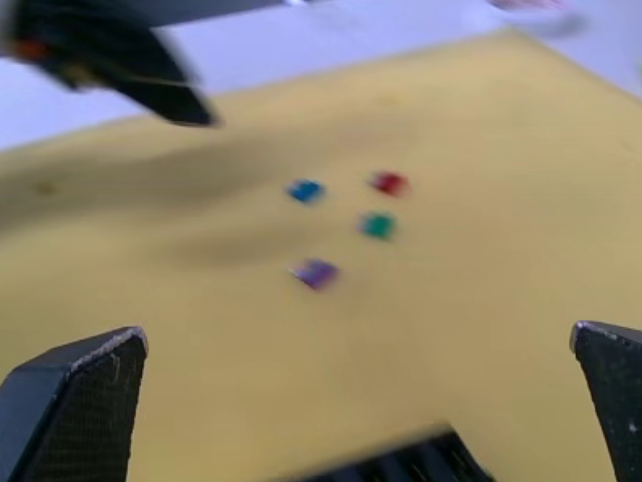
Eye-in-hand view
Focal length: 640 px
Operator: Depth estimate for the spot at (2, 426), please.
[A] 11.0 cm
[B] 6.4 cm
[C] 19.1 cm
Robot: B
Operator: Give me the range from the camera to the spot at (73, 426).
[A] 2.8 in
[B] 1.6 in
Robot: A
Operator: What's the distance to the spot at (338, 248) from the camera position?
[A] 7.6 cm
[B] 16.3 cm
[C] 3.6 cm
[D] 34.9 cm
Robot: D
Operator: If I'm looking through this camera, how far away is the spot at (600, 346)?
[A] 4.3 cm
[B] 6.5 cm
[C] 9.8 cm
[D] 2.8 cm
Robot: C
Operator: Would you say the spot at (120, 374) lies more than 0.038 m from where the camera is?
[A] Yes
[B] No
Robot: A
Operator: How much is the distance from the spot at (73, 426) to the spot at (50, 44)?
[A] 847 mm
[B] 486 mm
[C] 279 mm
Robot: C
